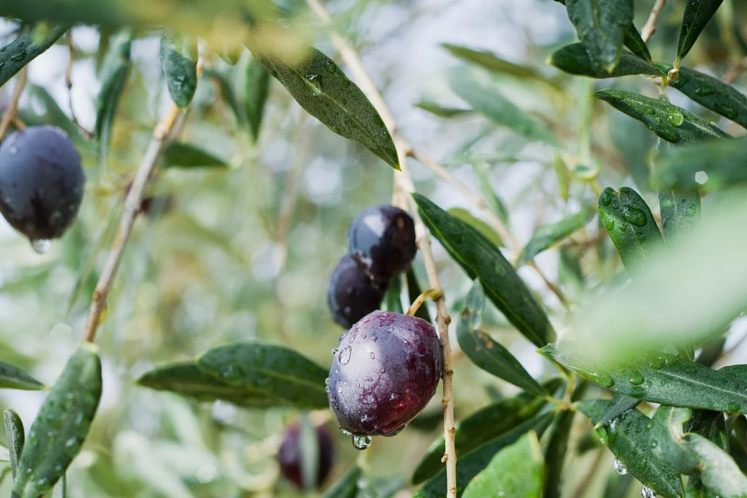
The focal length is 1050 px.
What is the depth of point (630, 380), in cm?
17.1
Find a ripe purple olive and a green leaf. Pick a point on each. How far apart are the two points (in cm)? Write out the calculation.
Ripe purple olive: at (384, 373), depth: about 17.6 cm
Green leaf: at (488, 271), depth: about 20.7 cm
Difference across the image: about 2.7 cm
Depth difference = 20.7 - 17.6 = 3.1 cm
Distance = sqrt(difference across the image^2 + depth difference^2) = sqrt(2.7^2 + 3.1^2) = 4.1 cm
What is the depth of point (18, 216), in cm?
22.7
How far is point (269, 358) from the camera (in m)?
0.221
